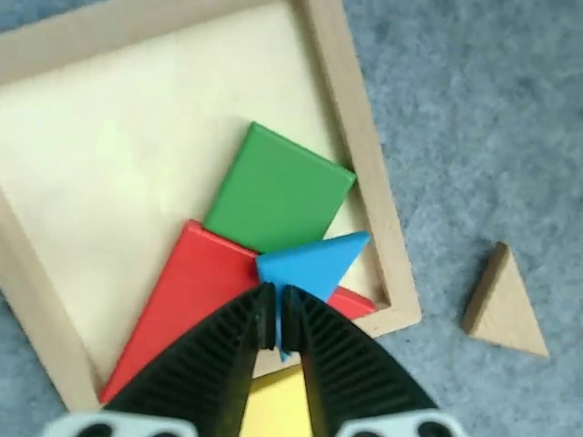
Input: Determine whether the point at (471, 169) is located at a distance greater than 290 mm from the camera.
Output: No.
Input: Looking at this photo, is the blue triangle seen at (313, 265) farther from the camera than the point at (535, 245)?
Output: No.
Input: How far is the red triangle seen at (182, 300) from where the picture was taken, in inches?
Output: 5.0
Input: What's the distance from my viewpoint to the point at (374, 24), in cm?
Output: 12.4
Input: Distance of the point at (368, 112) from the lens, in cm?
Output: 12.2
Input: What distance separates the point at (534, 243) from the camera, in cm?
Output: 14.8
